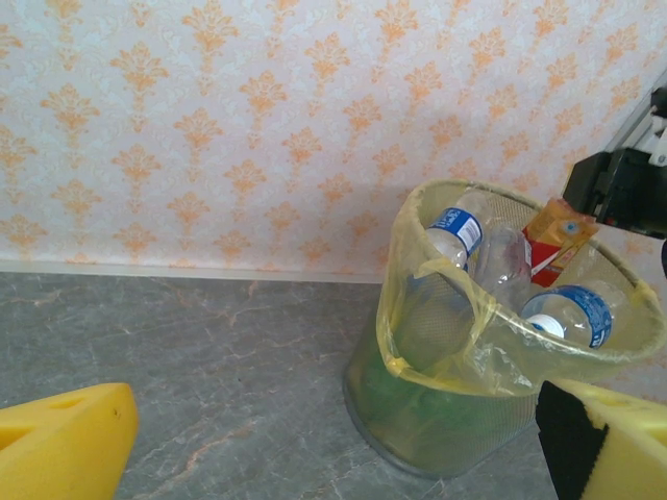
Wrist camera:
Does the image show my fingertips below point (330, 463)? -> No.
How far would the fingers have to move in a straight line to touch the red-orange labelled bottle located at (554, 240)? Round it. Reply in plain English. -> About 41 centimetres straight-line.
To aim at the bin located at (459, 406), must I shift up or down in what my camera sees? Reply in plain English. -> Head down to aim at the bin located at (459, 406).
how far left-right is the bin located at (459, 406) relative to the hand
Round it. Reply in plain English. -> Approximately 12 centimetres to the right.
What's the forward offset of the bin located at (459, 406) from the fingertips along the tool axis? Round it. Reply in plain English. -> Something like 22 centimetres.
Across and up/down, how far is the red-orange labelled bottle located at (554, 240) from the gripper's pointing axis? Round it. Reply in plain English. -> In the gripper's own frame, pointing the fingers straight at the red-orange labelled bottle located at (554, 240) calls for a shift of 23 centimetres to the right and 10 centimetres down.
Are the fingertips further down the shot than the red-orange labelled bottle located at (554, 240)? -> Yes.
